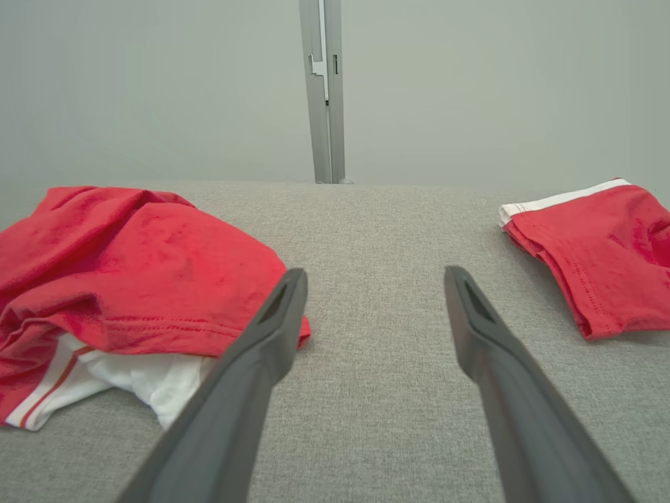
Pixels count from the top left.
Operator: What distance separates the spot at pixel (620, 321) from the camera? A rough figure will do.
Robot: That's 21 centimetres.
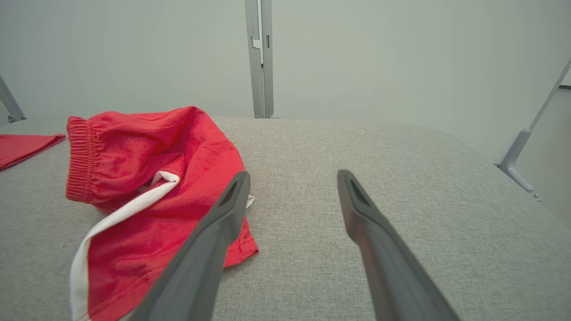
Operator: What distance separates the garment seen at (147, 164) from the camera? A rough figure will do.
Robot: That's 22 centimetres.
